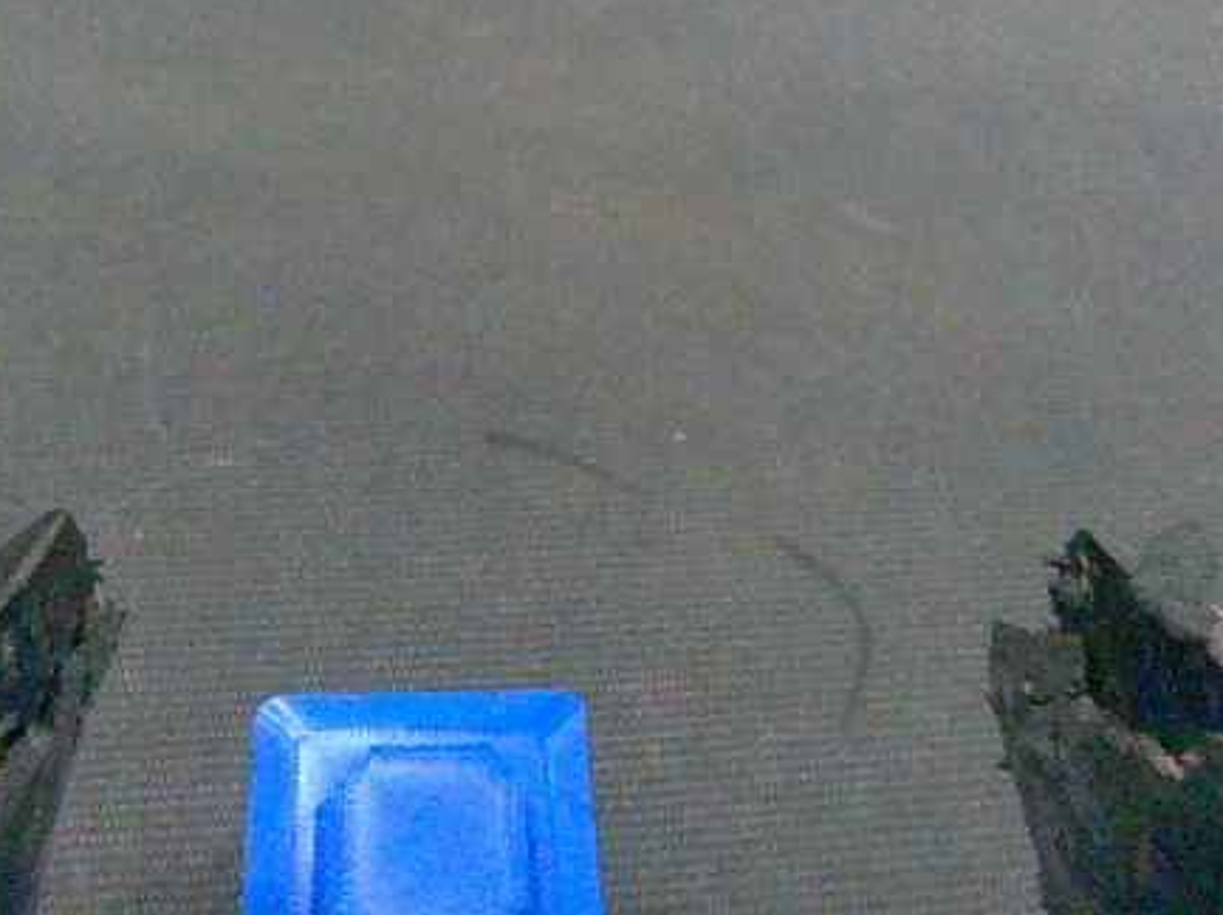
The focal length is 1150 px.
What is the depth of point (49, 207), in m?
0.307
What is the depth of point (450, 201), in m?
0.322
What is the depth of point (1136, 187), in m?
0.355
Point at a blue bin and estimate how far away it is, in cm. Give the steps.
Position in the image: (419, 823)
Opposite edges: (249, 827), (594, 827)
Span in the image = 594 − 249 = 345 px
Actual span ≈ 4.0 cm
Depth = focal length × actual span ÷ span in the image = 1150 × 4.0 ÷ 345 = 13.3 cm
